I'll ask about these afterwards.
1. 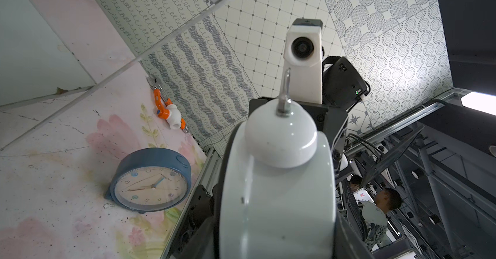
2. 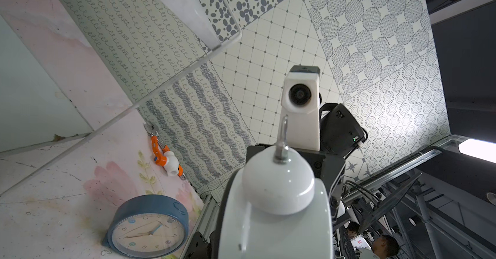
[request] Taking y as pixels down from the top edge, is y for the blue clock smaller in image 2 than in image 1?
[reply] no
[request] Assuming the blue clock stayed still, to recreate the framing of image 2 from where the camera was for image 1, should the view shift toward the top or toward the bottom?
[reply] toward the top
